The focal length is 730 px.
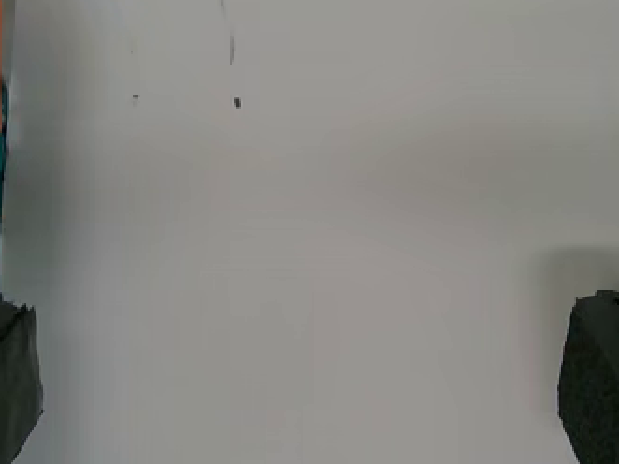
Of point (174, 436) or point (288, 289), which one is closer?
point (174, 436)

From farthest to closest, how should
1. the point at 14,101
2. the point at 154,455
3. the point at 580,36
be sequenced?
the point at 580,36, the point at 14,101, the point at 154,455

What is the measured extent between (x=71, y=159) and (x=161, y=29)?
9.8 cm

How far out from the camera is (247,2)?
0.456 meters

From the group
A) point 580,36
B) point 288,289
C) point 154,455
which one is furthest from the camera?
point 580,36

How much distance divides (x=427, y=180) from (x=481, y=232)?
4.3 centimetres

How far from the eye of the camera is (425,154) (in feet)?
1.399

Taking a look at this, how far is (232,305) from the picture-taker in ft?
1.274

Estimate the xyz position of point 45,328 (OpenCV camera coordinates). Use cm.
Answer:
(-13.5, 4.9, 37.9)

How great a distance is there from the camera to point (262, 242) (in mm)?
402

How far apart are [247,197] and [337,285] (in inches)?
2.78

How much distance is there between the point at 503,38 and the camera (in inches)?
18.06

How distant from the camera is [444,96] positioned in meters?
0.441

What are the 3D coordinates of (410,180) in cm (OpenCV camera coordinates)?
(5.9, -3.0, 42.0)

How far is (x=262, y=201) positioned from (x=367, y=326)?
0.298ft

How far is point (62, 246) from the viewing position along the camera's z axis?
0.396 metres

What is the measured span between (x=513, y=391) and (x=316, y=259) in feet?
0.416

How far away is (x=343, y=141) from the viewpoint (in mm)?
426

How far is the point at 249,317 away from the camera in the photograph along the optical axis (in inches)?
15.23

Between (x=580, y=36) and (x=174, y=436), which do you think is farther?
(x=580, y=36)

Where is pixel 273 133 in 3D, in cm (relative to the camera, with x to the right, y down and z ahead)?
(-2.0, -5.7, 42.6)

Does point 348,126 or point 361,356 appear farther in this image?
point 348,126

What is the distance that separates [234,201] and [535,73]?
0.671 ft
